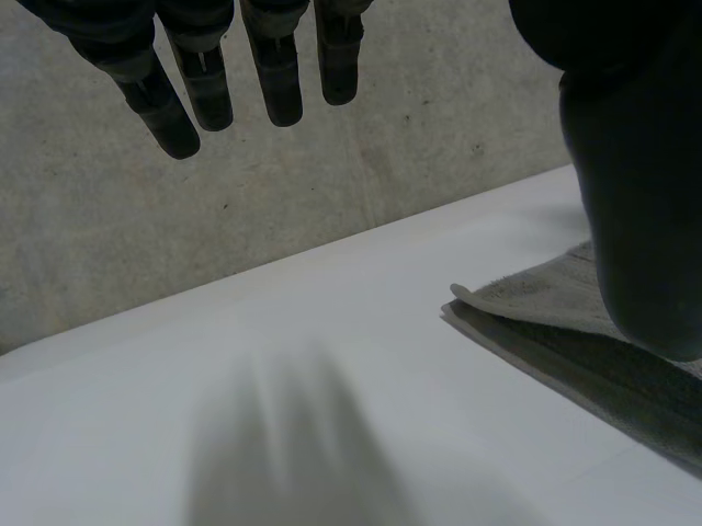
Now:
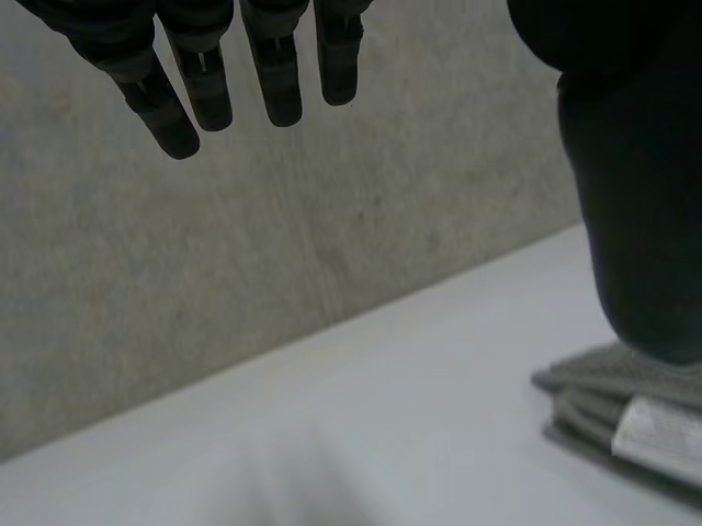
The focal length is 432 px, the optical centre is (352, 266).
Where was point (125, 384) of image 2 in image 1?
[175, 268]
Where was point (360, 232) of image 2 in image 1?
[406, 135]
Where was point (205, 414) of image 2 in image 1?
[253, 295]
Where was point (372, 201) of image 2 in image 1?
[420, 102]
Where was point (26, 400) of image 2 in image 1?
[87, 275]
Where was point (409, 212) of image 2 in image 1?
[458, 116]
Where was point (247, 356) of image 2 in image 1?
[289, 251]
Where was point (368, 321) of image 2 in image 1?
[408, 224]
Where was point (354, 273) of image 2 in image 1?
[397, 177]
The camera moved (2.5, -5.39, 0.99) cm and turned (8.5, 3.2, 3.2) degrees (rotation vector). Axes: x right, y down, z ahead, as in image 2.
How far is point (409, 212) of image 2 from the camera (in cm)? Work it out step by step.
Match in image 1: (458, 116)
Lens distortion: small
With the camera's turn undone = (458, 116) rotated by (-8.5, -3.2, -3.2) degrees = (423, 181)
Shift in y = 181 − 212 = -31 px
Pixels from centre = 181 − 266 = -85 px
Depth = (focal length × move down − pixels from centre × move ahead) ÷ shift = (432 × (-5.39) − (-85) × 0.99) ÷ (-31) = (-2328.48 − (-84.15)) ÷ (-31) = -2244.33 ÷ (-31) = 72.4 cm
